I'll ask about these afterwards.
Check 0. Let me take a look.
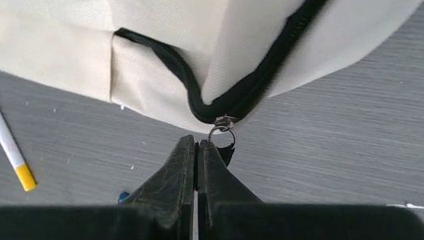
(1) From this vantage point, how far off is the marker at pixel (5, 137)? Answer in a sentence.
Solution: The photo places the marker at pixel (5, 137) at a depth of 14.3 inches.
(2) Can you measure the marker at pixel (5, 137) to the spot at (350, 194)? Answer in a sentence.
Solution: The segment joining the marker at pixel (5, 137) and the spot at (350, 194) has a length of 13.5 inches.
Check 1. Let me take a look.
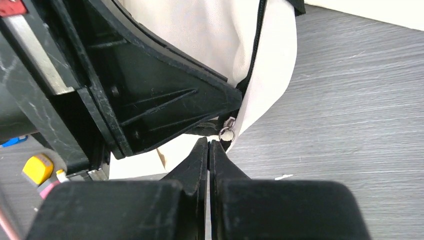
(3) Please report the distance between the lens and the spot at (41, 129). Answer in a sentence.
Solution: The range from the camera to the spot at (41, 129) is 3.7 inches.
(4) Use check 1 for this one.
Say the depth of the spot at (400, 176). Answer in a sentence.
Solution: The z-distance from the camera to the spot at (400, 176) is 10.9 inches.
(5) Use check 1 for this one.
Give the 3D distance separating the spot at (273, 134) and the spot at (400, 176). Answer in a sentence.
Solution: The spot at (273, 134) and the spot at (400, 176) sit about 6.6 inches from each other.
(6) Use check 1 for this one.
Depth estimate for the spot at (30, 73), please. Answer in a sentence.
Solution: The spot at (30, 73) appears at a camera distance of 3.2 inches.
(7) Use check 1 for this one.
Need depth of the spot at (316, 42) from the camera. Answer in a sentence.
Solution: The camera's distance to the spot at (316, 42) comes out to 10.7 inches.
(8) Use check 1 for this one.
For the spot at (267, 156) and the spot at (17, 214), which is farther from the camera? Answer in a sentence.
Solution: Of the spot at (267, 156) and the spot at (17, 214), the camera is farther from the spot at (17, 214).
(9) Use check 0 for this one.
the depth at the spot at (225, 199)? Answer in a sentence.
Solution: Measured from the camera, the spot at (225, 199) is 3.3 inches away.
